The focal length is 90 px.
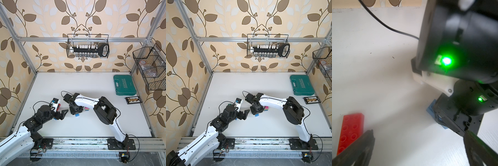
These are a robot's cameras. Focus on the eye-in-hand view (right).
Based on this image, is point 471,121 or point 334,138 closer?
point 471,121

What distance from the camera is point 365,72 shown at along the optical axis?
0.261m

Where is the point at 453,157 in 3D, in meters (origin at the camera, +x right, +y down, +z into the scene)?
(0.082, 0.150, 0.196)

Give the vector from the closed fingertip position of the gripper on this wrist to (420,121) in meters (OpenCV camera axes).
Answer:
(0.009, 0.035, 0.127)

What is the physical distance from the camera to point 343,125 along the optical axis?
178mm

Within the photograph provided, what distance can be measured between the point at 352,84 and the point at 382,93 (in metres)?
0.078

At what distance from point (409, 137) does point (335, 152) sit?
0.136 m

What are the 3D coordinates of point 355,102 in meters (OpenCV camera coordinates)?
(-0.137, 0.042, 0.220)

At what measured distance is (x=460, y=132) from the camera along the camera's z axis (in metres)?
0.131

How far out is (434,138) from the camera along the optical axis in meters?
0.208

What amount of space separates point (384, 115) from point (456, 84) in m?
0.168

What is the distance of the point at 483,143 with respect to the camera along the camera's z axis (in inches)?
2.85

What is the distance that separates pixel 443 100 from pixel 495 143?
214 millimetres

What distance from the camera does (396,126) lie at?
20.9 centimetres

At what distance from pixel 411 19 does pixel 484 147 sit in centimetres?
49.5

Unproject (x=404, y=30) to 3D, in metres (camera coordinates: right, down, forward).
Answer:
(-0.042, -0.202, 0.385)

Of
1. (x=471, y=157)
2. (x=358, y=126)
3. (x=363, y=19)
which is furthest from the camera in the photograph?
(x=363, y=19)

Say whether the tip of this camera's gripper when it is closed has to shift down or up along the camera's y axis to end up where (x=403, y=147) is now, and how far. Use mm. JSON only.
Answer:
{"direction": "down", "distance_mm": 74}

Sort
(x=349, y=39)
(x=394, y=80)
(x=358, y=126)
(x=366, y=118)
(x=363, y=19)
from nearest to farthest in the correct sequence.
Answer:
(x=358, y=126) → (x=366, y=118) → (x=394, y=80) → (x=349, y=39) → (x=363, y=19)

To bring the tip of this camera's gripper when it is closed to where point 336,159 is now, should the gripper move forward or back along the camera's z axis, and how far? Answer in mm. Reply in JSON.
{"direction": "back", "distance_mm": 33}

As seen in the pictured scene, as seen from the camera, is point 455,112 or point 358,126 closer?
point 455,112

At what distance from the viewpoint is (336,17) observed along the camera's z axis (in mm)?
354

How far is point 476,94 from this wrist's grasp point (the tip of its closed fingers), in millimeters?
82

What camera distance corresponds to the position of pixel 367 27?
1.169 ft

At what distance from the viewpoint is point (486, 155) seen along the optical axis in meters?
0.063

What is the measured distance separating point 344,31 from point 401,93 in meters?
0.290

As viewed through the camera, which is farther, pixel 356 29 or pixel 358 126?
pixel 356 29
